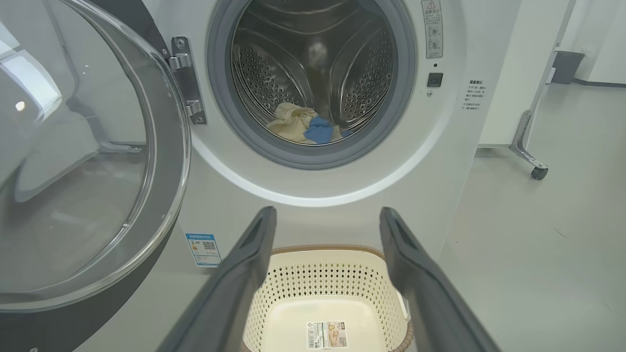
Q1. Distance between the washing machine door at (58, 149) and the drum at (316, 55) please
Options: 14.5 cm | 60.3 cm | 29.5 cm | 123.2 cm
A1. 60.3 cm

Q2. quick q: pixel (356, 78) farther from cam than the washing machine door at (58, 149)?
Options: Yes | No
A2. Yes

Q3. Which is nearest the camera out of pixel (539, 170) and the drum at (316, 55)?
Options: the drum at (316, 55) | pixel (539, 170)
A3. the drum at (316, 55)

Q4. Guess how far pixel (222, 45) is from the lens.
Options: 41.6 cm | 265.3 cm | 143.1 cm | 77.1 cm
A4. 41.6 cm

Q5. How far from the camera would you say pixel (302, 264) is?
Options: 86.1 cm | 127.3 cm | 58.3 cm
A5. 58.3 cm

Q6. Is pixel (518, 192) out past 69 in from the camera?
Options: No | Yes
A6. No

